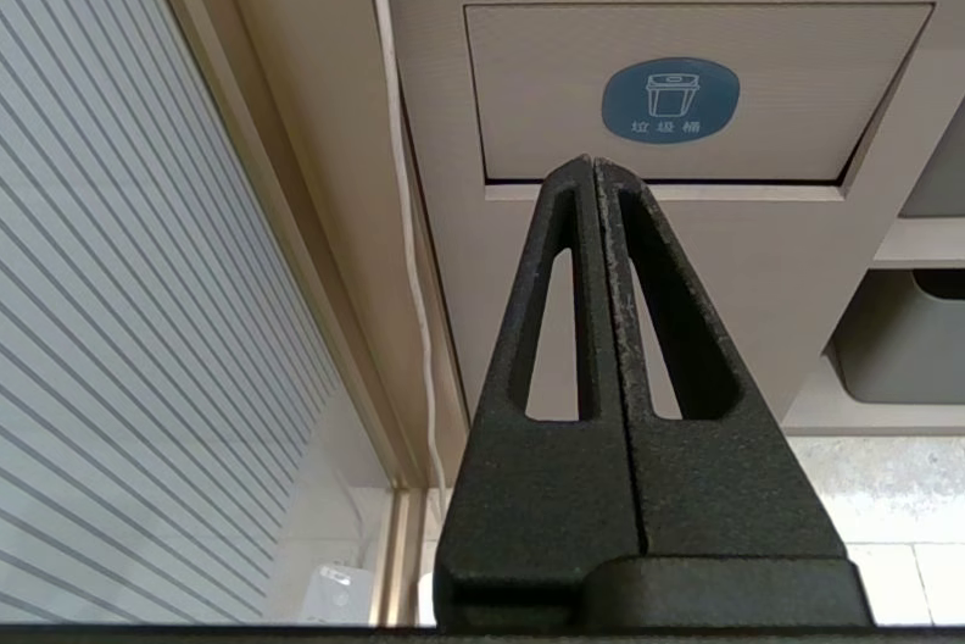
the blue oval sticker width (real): 10.0 cm
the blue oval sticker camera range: 58.2 cm
